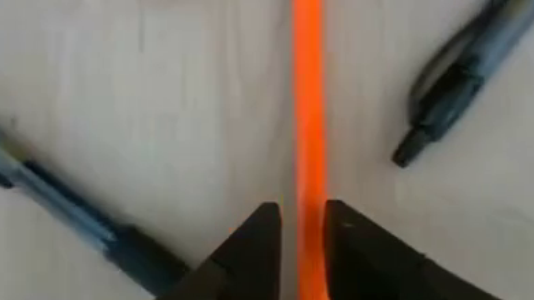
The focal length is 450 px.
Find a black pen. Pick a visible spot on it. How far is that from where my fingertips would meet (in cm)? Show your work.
Where the fingertips would meet: at (295, 228), depth: about 11.0 cm
Black pen: at (464, 63), depth: about 11.3 cm
Forward = object depth - fingertip depth = 11.3 - 11.0 = 0.3 cm
Right of the fingertips: about 4.4 cm
Down from the fingertips: about -4.1 cm
Straight-line distance = sqrt(forward^2 + right^2 + down^2) = sqrt(0.3^2 + 4.4^2 + (-4.1)^2) = 6.0 cm
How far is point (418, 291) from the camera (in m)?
0.064
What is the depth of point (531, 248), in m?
0.115
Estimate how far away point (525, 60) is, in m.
0.117
